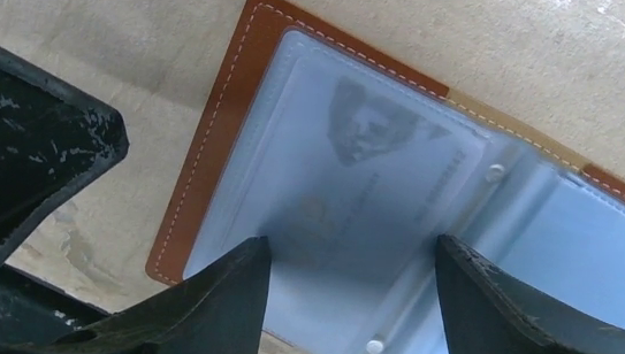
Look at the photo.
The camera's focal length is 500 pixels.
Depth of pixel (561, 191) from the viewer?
I'd estimate 134 mm.
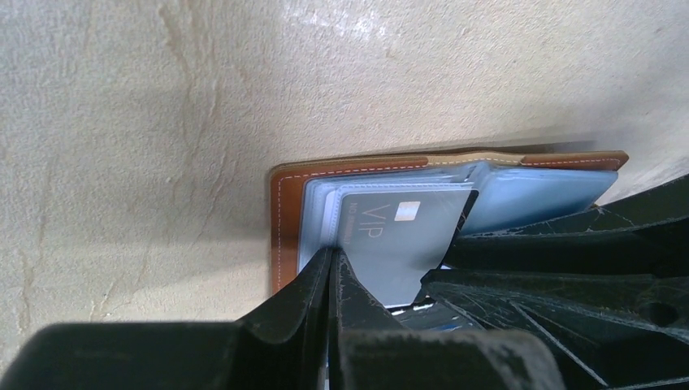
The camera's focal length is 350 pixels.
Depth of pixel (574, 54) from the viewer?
I'd estimate 121 mm.
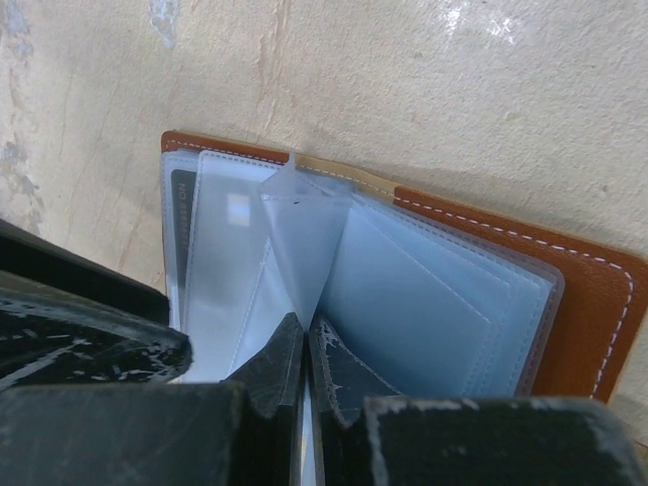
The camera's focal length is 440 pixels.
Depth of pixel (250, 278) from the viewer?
I'd estimate 150 mm.
